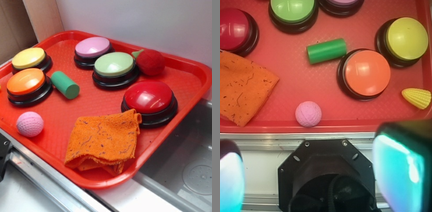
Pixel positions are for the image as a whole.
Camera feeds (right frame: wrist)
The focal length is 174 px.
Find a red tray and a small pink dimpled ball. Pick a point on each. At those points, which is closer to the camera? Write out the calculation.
Red tray: pixel (375, 12), depth ≈ 29.9 cm
Small pink dimpled ball: pixel (308, 113), depth ≈ 25.2 cm
Depths: 25.2 < 29.9
Closer: small pink dimpled ball
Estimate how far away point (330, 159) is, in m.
0.24
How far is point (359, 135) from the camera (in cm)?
28.1
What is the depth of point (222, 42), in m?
0.26
